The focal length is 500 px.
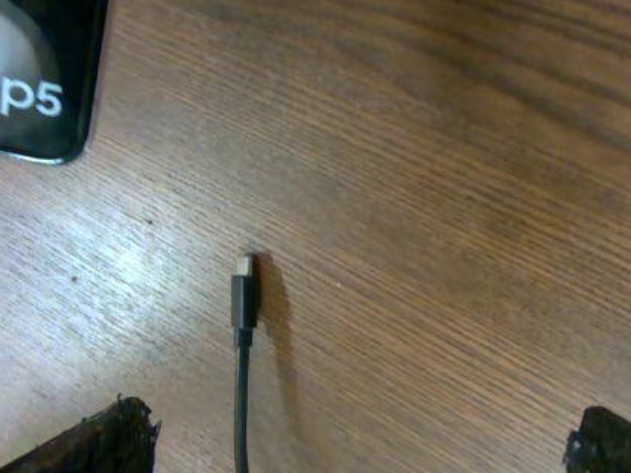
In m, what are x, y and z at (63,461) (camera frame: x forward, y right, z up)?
(0.072, -0.035, -0.032)

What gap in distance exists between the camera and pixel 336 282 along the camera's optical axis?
164mm

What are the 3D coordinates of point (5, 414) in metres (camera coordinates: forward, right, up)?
(0.255, -0.151, -0.087)

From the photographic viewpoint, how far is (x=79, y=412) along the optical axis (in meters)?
0.23

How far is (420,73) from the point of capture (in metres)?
0.14

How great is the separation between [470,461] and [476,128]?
104 mm

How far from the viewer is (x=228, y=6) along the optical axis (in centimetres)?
16.9

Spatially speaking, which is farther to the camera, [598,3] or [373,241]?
[373,241]

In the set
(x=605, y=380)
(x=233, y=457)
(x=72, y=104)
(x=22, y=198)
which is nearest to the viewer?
(x=72, y=104)

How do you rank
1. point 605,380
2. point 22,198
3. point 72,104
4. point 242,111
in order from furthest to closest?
point 22,198
point 242,111
point 605,380
point 72,104

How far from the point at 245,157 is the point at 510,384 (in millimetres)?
113

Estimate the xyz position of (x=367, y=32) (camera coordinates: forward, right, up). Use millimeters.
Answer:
(149, 16, 61)

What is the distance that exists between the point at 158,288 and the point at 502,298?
0.13 m

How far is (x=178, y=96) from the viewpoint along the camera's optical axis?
0.598 feet

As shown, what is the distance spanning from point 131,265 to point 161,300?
19mm

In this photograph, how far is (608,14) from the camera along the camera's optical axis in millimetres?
120

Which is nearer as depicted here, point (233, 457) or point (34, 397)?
point (233, 457)

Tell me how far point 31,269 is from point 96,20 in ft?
0.53

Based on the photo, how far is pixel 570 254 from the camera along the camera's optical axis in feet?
0.43

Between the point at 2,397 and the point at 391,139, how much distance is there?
9.07 inches

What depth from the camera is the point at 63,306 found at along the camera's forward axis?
0.738 ft

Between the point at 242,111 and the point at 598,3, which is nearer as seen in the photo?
the point at 598,3

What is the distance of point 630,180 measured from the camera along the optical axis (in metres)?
0.12
